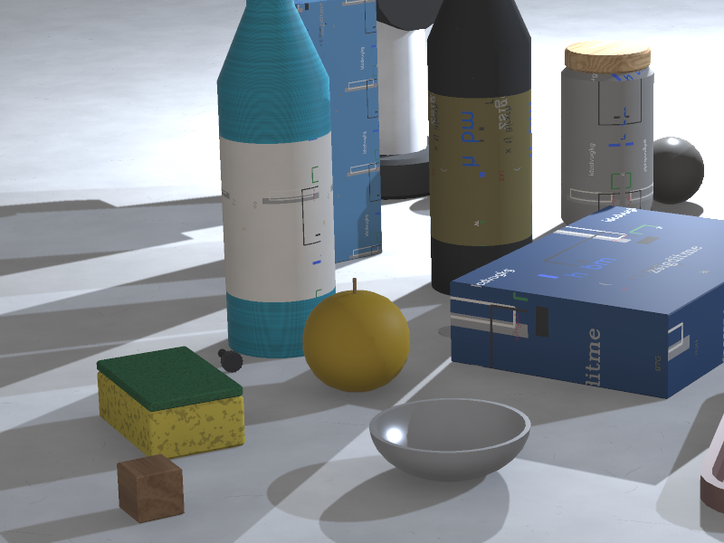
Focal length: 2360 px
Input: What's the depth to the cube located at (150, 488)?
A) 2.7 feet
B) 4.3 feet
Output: B) 4.3 feet
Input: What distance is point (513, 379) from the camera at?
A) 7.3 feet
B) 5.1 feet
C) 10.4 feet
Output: B) 5.1 feet
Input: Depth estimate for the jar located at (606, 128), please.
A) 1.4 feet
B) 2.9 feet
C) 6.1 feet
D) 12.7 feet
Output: C) 6.1 feet
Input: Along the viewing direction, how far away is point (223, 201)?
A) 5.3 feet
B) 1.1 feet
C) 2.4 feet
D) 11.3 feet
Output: A) 5.3 feet
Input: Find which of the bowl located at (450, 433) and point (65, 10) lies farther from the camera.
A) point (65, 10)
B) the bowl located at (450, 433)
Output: A) point (65, 10)
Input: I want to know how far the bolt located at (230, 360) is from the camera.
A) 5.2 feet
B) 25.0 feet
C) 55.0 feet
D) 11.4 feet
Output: A) 5.2 feet
